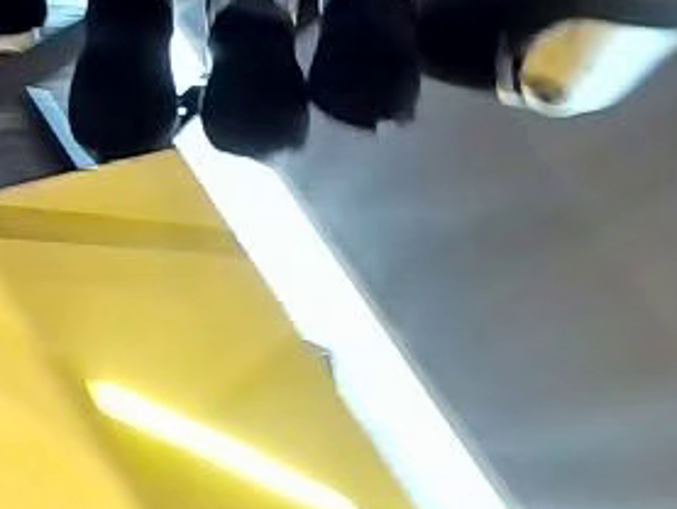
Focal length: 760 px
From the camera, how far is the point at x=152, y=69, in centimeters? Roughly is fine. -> Maybe 10 cm.
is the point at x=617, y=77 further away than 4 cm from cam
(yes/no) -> yes
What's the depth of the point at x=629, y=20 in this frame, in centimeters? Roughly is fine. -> About 9 cm from the camera.
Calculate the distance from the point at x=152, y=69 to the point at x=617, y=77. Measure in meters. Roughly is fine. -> 0.06 m or so.
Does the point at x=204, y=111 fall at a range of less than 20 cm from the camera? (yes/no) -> yes
